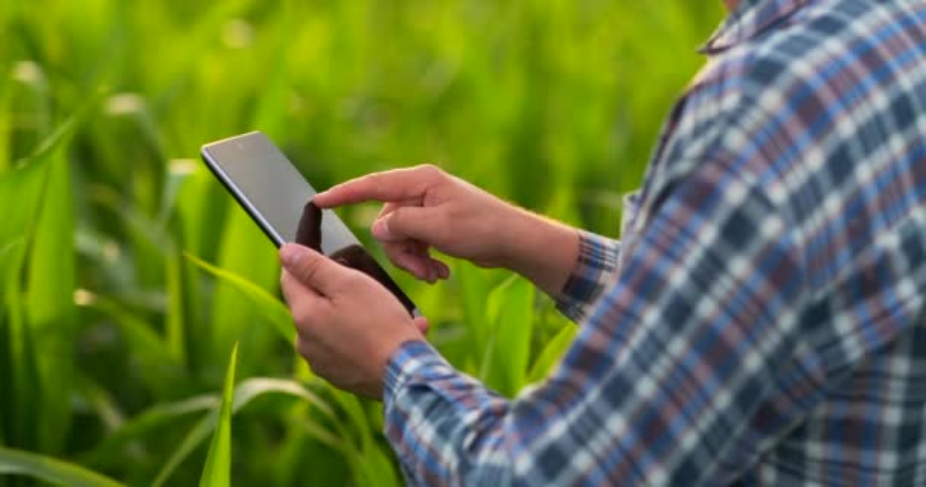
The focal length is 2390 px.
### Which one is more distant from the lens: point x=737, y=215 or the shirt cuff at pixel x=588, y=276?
the shirt cuff at pixel x=588, y=276

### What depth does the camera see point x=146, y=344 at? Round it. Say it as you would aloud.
two hundred seven centimetres

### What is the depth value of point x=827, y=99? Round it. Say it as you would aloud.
one hundred thirty-six centimetres

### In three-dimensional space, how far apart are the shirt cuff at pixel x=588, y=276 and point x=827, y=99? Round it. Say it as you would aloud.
thirty-five centimetres

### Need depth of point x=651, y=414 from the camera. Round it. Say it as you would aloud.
one hundred thirty-four centimetres

